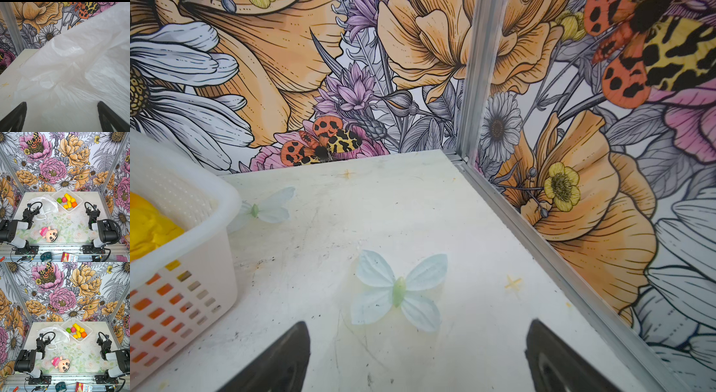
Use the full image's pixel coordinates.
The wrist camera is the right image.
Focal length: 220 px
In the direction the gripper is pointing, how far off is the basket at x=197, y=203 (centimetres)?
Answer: I'd say 11.3 centimetres.
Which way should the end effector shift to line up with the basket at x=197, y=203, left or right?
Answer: I'm going with left.
